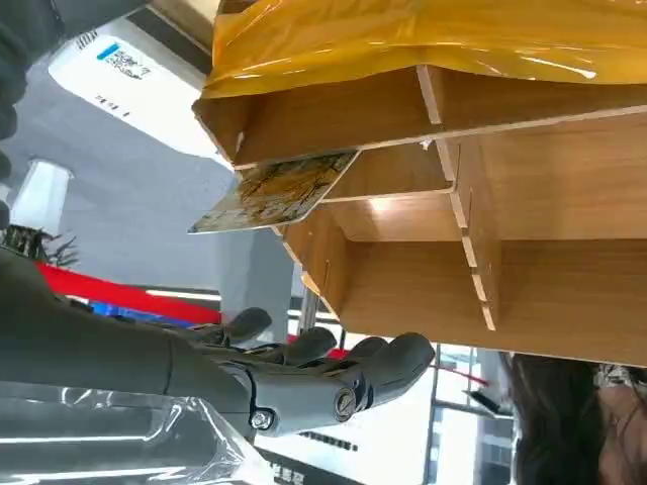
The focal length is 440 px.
Question: camera to the spot at <540, 103> distance pls
Answer: I'd estimate 13.4 cm.

Question: Please estimate how far the spot at <641, 38> lies from the spot at <225, 211>.
Answer: It's about 13.4 cm.

Question: Can you tell if the spot at <295, 179> is more than 10 cm away from the camera? Yes or no?
Answer: Yes

Question: Out of the spot at <641, 38> and the spot at <225, 211>, which is closer in?
Answer: The spot at <641, 38>, it seems.

Question: Which sits further from the lens, the spot at <406, 33> or the spot at <198, 82>?
Answer: The spot at <198, 82> sits farther back.

